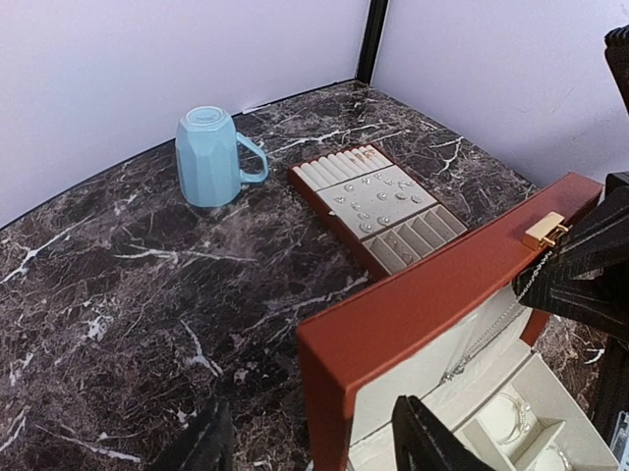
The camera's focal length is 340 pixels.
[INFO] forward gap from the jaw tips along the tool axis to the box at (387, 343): 1.0 cm.
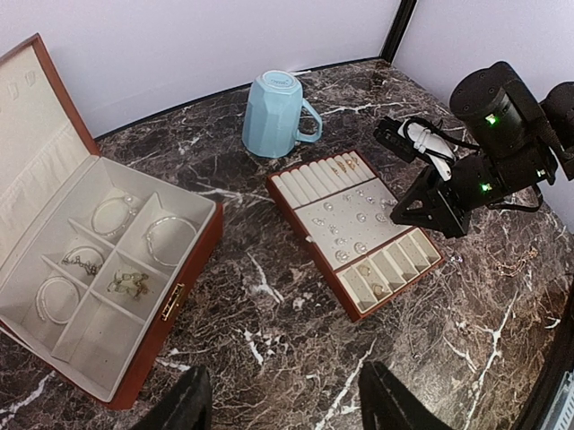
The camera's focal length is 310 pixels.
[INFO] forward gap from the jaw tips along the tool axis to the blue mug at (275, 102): 34.0 cm.
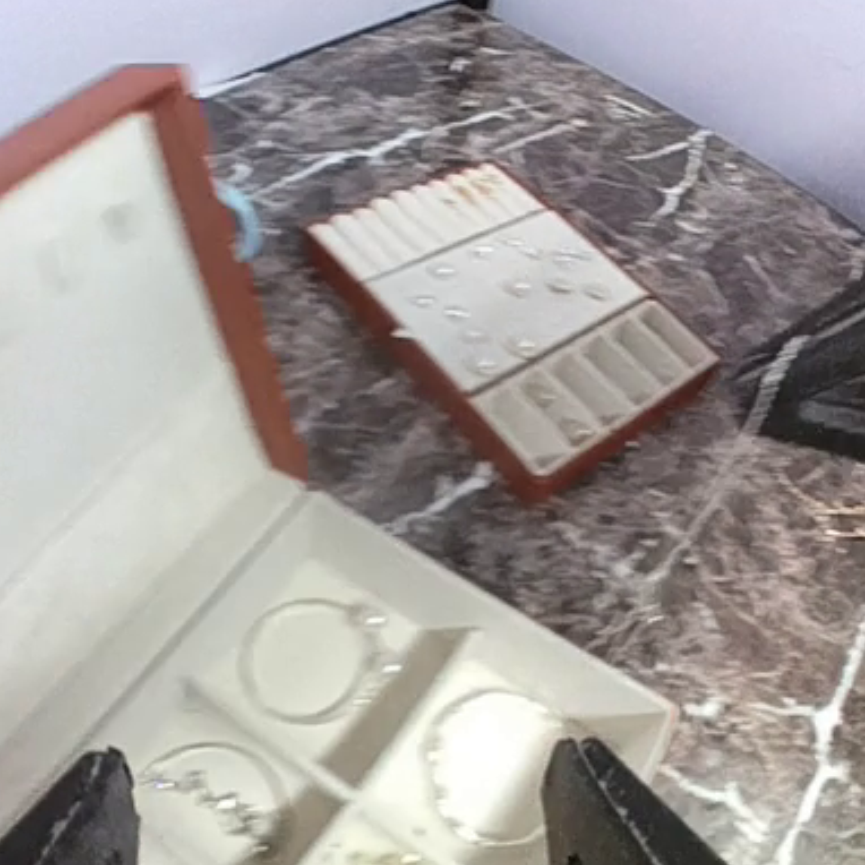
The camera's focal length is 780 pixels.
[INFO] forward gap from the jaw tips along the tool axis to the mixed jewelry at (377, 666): 17.2 cm.
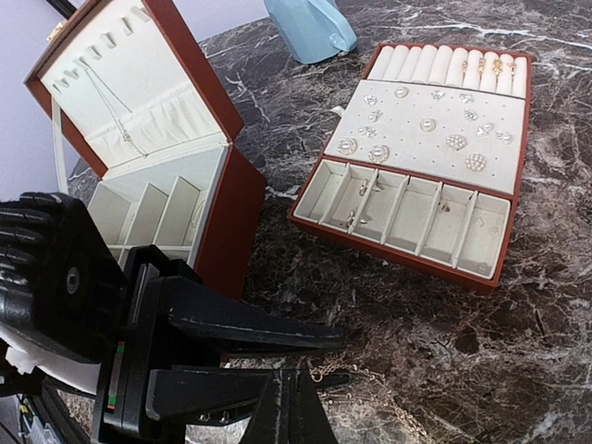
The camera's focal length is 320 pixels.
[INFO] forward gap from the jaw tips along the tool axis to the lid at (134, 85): 22.4 cm.
